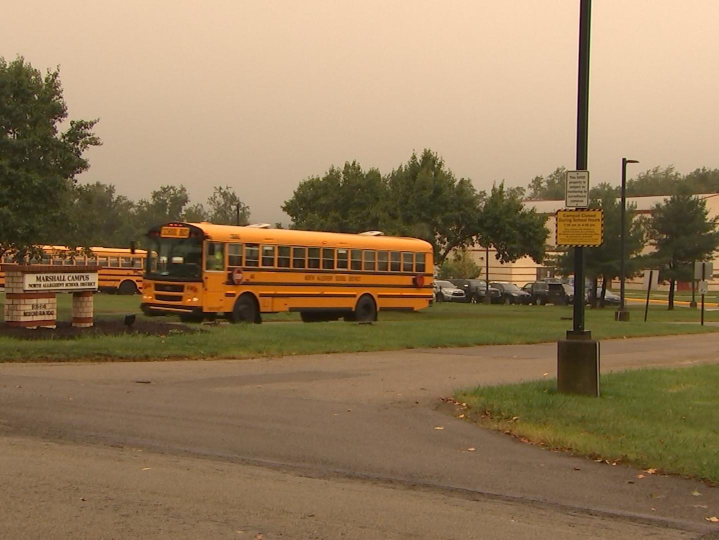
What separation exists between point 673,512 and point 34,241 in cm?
3328

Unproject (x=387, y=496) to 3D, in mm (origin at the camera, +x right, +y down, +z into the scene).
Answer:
(222, 1782, 7547)

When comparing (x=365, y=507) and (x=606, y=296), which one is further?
(x=606, y=296)

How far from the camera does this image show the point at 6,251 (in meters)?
39.5

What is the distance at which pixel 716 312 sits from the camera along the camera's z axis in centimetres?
5114

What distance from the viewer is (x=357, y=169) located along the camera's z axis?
179 ft

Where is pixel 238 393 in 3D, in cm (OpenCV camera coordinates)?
(-162, 166, 1280)

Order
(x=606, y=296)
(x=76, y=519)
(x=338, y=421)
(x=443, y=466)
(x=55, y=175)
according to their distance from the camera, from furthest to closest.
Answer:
1. (x=606, y=296)
2. (x=55, y=175)
3. (x=338, y=421)
4. (x=443, y=466)
5. (x=76, y=519)

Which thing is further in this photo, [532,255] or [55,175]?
[532,255]

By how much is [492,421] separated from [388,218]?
37401mm

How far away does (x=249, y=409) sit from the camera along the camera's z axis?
37.6 feet

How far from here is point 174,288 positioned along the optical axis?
25.8 m

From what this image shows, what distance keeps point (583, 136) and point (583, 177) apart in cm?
57

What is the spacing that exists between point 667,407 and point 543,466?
3.99 m

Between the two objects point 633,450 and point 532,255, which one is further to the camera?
point 532,255

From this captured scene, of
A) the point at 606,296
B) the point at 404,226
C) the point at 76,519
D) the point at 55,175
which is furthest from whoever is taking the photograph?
the point at 606,296

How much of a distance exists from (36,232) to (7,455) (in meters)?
29.5

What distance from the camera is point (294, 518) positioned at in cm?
669

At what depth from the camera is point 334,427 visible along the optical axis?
10.5 meters

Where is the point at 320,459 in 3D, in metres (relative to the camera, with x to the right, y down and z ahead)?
(-0.36, 1.76, 8.85)

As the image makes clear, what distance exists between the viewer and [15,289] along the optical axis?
1890 cm

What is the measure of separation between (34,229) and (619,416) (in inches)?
1151

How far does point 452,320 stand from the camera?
32.6 meters
